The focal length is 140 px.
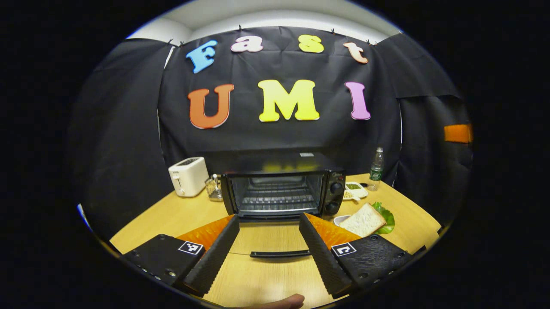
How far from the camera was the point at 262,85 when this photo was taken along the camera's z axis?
0.687m

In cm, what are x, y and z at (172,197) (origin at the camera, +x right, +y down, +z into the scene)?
(-47.3, 21.8, 49.1)

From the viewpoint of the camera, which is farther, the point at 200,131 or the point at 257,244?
the point at 200,131

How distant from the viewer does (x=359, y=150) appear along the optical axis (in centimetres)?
73.9

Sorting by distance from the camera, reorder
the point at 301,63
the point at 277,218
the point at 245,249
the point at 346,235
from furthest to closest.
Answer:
the point at 301,63 > the point at 277,218 > the point at 245,249 > the point at 346,235

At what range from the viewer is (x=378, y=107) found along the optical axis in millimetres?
663

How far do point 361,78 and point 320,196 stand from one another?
88.1 cm

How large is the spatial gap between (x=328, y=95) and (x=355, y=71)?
13.57 inches

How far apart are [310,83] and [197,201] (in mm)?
910

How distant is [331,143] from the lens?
0.726 meters

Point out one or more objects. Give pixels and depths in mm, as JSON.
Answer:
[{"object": "black electric oven", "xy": [279, 193], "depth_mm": 491}, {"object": "wooden desk", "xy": [172, 214], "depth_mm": 376}]

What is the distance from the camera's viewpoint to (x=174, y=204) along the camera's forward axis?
0.442 meters

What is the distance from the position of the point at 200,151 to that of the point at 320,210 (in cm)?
71.4

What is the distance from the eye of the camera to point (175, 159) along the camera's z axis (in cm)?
75.7

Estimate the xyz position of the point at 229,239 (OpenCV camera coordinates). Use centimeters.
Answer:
(-4.1, 8.9, 10.2)

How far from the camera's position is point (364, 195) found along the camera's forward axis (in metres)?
0.443

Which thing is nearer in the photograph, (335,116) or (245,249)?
(245,249)

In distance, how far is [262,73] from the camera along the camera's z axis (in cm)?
67.5
